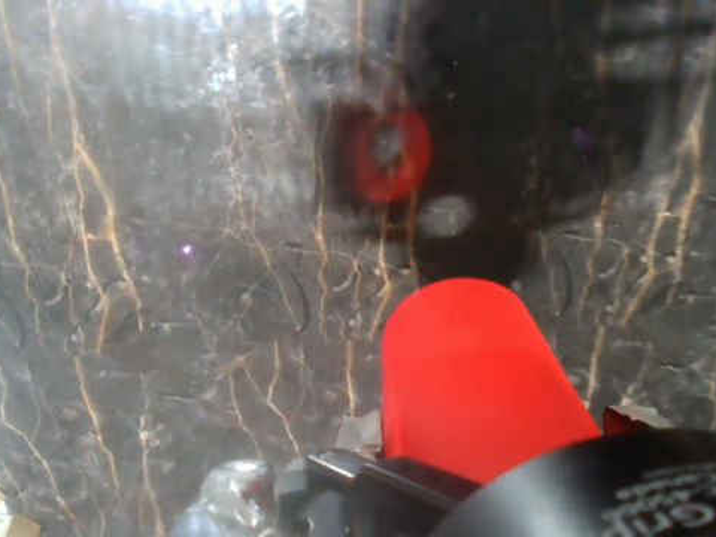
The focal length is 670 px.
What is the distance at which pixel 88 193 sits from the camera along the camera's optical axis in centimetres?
32.3

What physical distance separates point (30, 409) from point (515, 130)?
0.992 ft

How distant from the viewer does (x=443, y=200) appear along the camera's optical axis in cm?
34.1

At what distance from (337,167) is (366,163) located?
0.55 inches

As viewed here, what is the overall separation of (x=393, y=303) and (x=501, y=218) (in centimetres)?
7.4

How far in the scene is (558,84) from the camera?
1.035ft

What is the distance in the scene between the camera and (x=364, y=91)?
0.31m

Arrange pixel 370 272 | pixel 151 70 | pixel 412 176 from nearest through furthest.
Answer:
pixel 151 70 < pixel 412 176 < pixel 370 272

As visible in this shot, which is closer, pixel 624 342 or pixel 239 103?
pixel 239 103

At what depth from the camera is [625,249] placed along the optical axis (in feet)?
1.20

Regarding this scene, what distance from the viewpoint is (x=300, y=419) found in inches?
15.91

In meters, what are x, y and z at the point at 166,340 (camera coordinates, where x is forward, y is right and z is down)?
(0.368, -0.104, 0.039)

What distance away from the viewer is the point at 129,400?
0.39 m

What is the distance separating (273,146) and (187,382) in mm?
149

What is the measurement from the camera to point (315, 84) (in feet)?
1.01

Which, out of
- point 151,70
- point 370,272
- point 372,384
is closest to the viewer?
point 151,70

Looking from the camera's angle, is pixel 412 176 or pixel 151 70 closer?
pixel 151 70

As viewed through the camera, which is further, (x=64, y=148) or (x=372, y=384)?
(x=372, y=384)

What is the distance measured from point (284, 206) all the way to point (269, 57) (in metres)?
0.07

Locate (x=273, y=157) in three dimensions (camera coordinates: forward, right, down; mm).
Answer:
(322, -40, -53)

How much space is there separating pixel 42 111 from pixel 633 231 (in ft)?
0.97

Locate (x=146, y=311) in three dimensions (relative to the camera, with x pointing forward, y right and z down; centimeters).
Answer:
(35.8, -11.1, 2.2)

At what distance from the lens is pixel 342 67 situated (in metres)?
0.30
